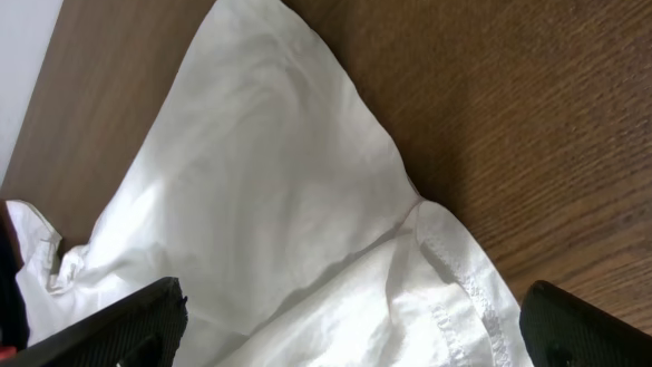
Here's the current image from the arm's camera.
[INFO] side shift to align with the white cloth at (336,273) (mm; count right as positive): -10
[INFO] the white cloth at (336,273) forward offset from fingertips along the gripper's pointing direction (mm): 87
